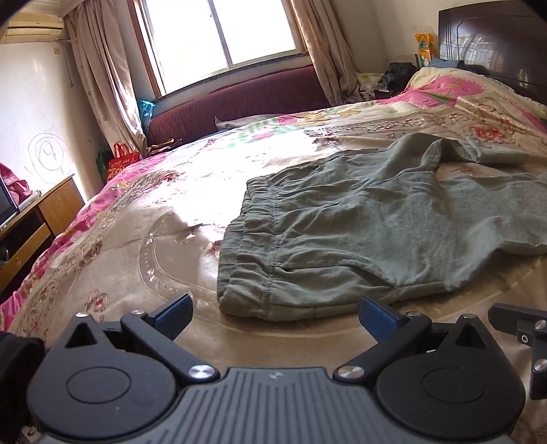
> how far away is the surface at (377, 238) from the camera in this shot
249 millimetres
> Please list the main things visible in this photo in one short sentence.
The photo shows a bed with a patterned cover, a grey-green cloth, a window, curtains, a wooden cabinet and black gripper fingers.
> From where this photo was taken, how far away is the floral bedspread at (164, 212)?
444 millimetres
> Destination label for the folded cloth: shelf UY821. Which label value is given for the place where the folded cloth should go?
Shelf UY821.
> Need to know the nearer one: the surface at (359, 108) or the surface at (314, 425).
the surface at (314, 425)
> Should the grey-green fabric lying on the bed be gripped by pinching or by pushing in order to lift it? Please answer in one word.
Pinching.
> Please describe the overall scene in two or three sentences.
The scene is a bedroom in which a bed with a floral cover occupies most of the view, and a loosely spread grey-green cloth lies on top of it. A bright window with curtains stands behind the bed, and a wooden cabinet is at the left. Black gripper parts appear along the lower edge of the photo.
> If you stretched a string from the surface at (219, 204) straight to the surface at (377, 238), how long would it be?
285 millimetres
